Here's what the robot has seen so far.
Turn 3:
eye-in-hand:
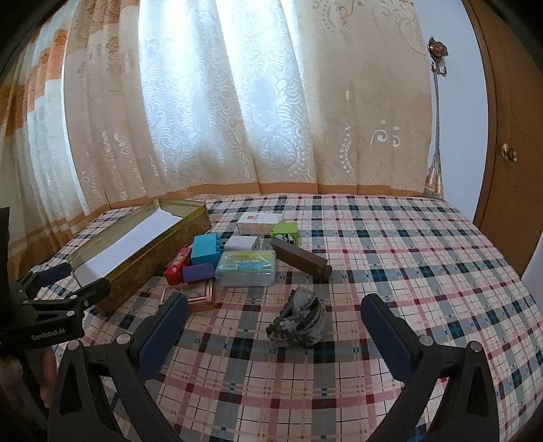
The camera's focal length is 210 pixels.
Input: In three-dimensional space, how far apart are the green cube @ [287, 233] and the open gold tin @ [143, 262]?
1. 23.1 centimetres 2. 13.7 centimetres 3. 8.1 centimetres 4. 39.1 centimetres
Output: 1. 23.1 centimetres
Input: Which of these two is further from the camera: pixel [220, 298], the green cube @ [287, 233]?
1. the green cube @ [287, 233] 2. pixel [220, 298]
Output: 1. the green cube @ [287, 233]
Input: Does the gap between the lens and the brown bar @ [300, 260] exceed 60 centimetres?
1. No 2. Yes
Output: 1. No
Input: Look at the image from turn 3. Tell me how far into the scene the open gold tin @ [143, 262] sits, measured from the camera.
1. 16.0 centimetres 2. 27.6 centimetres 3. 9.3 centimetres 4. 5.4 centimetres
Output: 2. 27.6 centimetres
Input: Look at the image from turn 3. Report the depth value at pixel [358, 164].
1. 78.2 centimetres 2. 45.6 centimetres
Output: 2. 45.6 centimetres
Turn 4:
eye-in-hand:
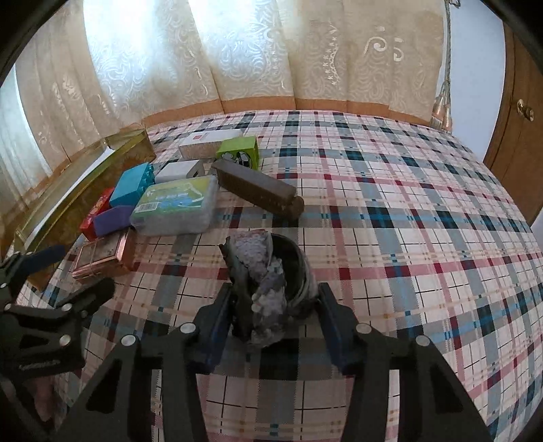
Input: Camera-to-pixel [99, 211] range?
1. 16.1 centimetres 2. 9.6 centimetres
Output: 1. 16.1 centimetres
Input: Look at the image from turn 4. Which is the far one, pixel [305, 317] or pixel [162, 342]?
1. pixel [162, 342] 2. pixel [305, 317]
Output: 2. pixel [305, 317]
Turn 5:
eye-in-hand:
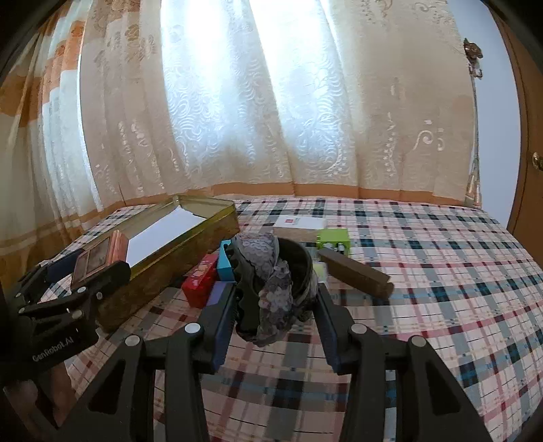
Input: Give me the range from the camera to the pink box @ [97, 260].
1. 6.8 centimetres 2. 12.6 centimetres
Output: 2. 12.6 centimetres
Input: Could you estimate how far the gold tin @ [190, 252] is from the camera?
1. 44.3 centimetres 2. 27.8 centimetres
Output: 2. 27.8 centimetres
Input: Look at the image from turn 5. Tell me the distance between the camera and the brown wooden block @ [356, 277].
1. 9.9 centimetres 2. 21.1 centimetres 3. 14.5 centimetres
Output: 2. 21.1 centimetres
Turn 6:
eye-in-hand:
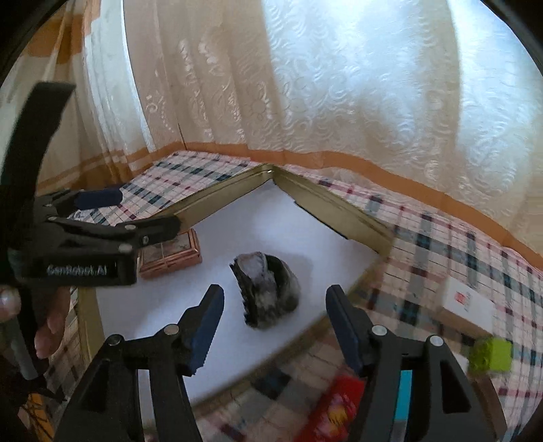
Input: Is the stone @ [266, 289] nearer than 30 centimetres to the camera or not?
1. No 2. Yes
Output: 2. Yes
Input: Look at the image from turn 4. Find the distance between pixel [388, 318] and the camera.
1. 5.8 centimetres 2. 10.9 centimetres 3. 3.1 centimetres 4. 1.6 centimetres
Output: 2. 10.9 centimetres
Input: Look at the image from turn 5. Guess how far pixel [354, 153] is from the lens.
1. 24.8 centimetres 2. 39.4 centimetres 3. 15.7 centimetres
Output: 2. 39.4 centimetres
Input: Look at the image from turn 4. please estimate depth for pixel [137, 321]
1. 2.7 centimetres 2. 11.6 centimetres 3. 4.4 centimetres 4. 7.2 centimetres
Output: 2. 11.6 centimetres
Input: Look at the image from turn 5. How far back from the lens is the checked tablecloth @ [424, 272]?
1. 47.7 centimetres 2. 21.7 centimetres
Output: 2. 21.7 centimetres
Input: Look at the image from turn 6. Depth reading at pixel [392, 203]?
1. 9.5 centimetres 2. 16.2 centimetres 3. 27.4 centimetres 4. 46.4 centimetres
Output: 3. 27.4 centimetres
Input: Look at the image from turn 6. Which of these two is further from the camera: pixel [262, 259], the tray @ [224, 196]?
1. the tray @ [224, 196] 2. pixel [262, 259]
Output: 1. the tray @ [224, 196]
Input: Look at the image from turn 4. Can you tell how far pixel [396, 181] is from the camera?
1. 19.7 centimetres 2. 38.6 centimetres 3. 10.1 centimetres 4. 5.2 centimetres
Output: 1. 19.7 centimetres
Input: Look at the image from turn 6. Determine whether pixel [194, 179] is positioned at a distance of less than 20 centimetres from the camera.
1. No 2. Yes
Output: 1. No
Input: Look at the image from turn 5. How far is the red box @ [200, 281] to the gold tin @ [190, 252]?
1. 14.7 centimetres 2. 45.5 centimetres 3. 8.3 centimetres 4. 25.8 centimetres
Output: 3. 8.3 centimetres
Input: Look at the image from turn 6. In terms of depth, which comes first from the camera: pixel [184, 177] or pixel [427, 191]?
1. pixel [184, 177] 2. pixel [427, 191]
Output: 2. pixel [427, 191]
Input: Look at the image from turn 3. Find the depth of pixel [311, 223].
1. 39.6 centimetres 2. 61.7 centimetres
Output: 1. 39.6 centimetres
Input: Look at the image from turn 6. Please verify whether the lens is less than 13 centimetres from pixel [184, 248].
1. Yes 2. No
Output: 2. No
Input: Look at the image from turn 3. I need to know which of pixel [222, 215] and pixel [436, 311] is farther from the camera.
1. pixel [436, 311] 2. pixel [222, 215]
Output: 2. pixel [222, 215]
